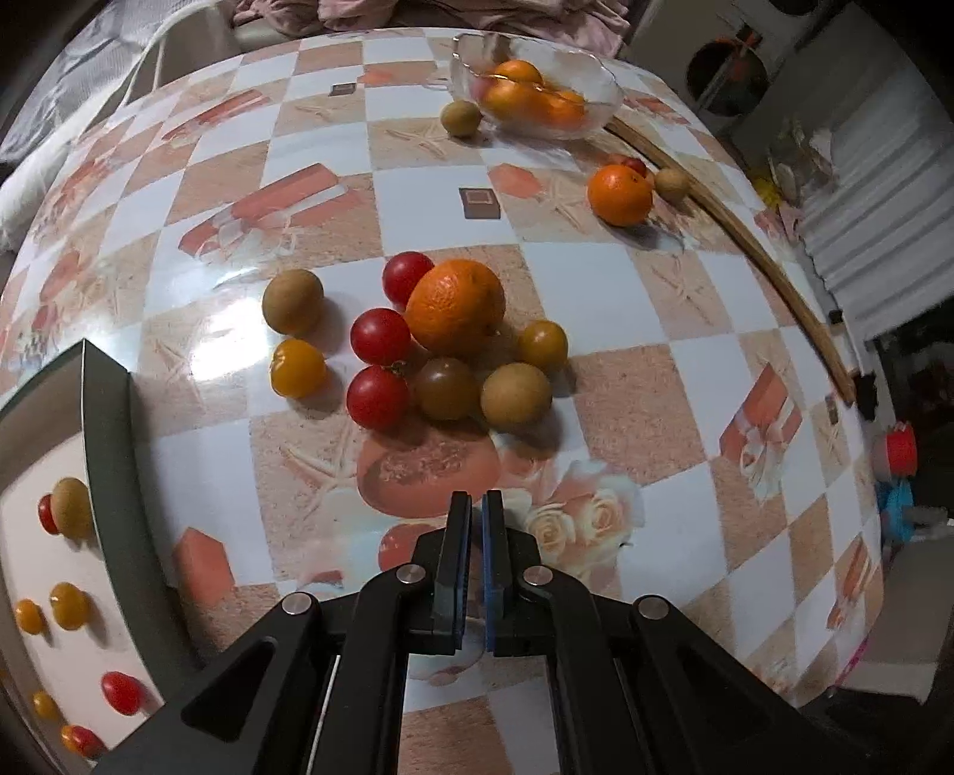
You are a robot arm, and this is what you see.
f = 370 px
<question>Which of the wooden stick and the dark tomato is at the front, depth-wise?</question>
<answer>The dark tomato</answer>
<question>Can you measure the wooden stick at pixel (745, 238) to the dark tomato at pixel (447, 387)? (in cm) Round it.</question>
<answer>26 centimeters</answer>
